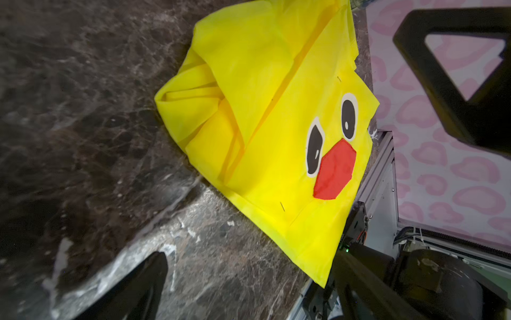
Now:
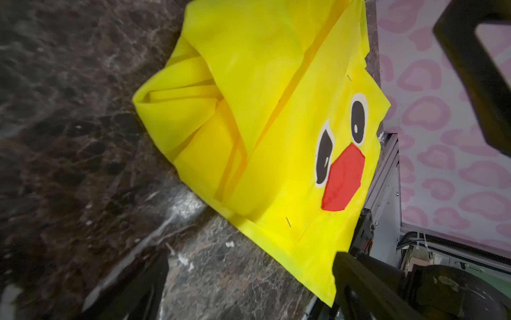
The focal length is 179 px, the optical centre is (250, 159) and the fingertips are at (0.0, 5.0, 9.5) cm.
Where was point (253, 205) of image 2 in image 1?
[249, 187]
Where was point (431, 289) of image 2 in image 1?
[414, 270]
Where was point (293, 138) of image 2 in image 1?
[284, 132]
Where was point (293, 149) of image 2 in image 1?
[283, 141]
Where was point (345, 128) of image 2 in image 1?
[335, 125]
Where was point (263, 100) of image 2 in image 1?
[256, 99]
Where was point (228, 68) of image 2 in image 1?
[228, 73]
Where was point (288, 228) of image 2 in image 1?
[282, 211]
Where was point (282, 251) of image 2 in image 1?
[278, 233]
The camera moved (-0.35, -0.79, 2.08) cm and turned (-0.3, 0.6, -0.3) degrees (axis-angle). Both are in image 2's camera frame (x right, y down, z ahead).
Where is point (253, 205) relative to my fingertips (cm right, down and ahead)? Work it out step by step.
In image 1: (249, 187)
Lens distortion: small
Without the rotation = (249, 187) rotated by (0.3, -0.6, 0.3) degrees = (247, 186)
Parallax in y = 186 − 205 = -19 px
Pixels from centre = 186 − 159 = 27 px
Depth = (focal length × move down − pixels from centre × move ahead) / parallax = (179 × (-0.79) − 27 × 2.08) / (-19) = (-141.41 − 56.16) / (-19) = -197.57 / (-19) = 10.4 cm
Right of the camera ≈ 0.2 cm
Down from the camera ≈ 2.5 cm
Offset = (right, down, depth) − fingertips = (0.2, 2.5, 10.4) − (0.0, 5.0, 9.5) = (0.2, -2.5, 0.9) cm
Would closing now pinch that exact spot? no
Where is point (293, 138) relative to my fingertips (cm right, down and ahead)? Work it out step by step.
In image 1: (284, 132)
Lens distortion: small
Without the rotation = (284, 132) rotated by (0.3, -0.6, 0.3) degrees = (282, 131)
Parallax in x = 282 − 293 = -11 px
Pixels from centre = 282 − 250 = 32 px
Depth = (focal length × move right − pixels from centre × move ahead) / parallax = (179 × (-0.35) − 32 × 2.08) / (-11) = (-62.65 − 66.56) / (-11) = -129.21 / (-11) = 11.7 cm
Right of the camera = (x − centre x) × depth / focal length = (293 − 250) × 11.7 / 179 = 2.8 cm
Down from the camera = (y − centre y) × depth / focal length = (138 − 159) × 11.7 / 179 = -1.4 cm
Offset = (right, down, depth) − fingertips = (2.8, -1.4, 11.7) − (0.0, 5.0, 9.5) = (2.8, -6.4, 2.2) cm
Would closing now pinch that exact spot? no
